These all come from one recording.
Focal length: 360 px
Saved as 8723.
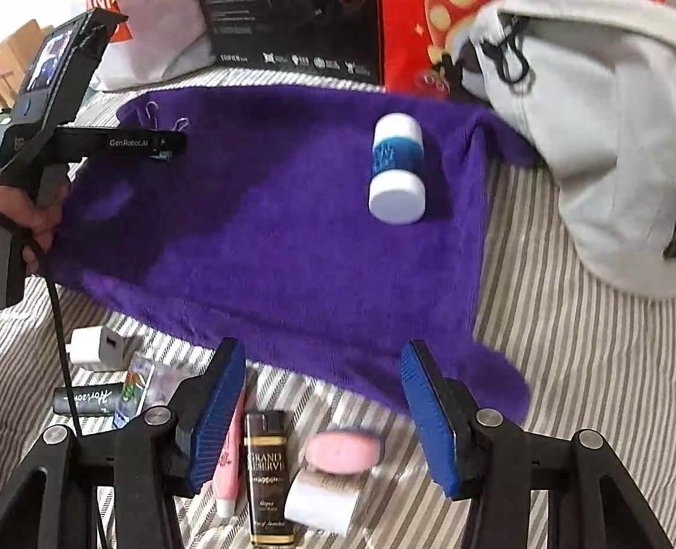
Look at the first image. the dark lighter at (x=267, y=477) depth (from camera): 16.3 cm
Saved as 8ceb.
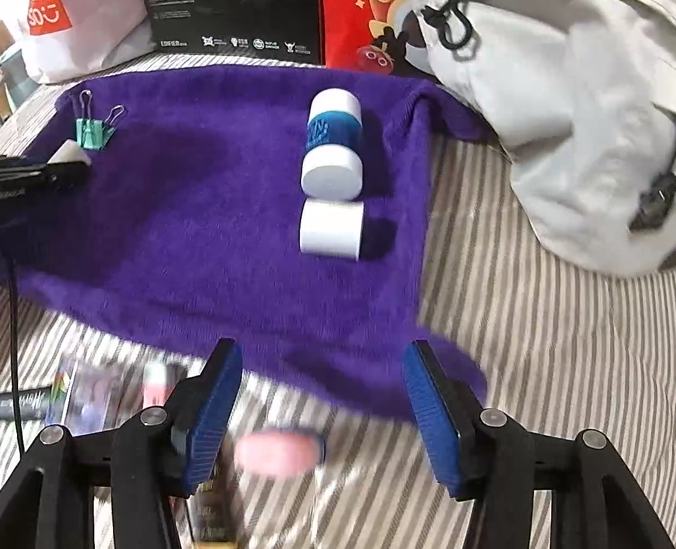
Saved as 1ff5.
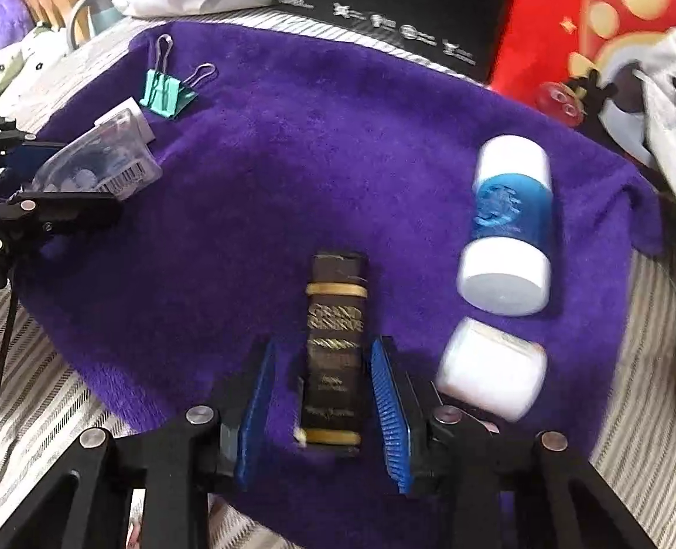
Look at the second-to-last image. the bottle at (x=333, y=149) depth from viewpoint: 19.4 cm
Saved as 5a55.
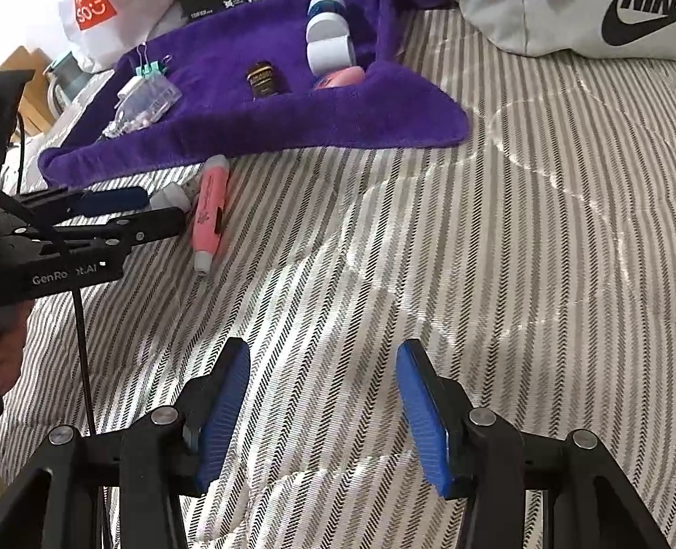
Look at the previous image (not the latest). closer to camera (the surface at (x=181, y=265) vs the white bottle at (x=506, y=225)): The white bottle at (x=506, y=225)
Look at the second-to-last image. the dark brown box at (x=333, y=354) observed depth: 12.9 cm
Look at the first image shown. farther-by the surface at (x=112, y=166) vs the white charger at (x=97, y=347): 9.3 cm
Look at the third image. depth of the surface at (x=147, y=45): 20.2 cm
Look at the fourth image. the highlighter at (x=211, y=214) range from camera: 20.3 cm
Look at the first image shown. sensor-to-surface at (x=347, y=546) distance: 14.9 cm
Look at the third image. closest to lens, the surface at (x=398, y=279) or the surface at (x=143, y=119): The surface at (x=398, y=279)
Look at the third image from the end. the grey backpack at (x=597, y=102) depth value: 12.1 cm
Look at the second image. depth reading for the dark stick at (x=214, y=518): 13.4 cm
